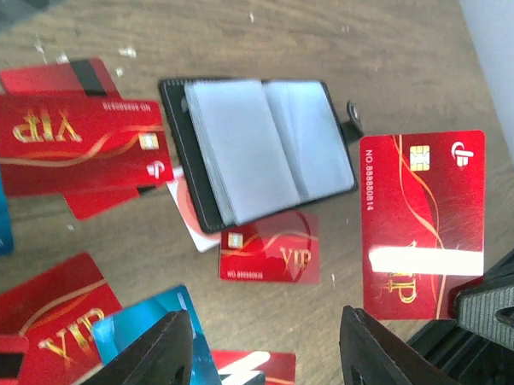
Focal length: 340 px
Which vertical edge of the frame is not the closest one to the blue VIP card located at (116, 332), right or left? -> Right.
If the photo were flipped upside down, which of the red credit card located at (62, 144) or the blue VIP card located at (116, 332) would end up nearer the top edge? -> The blue VIP card.
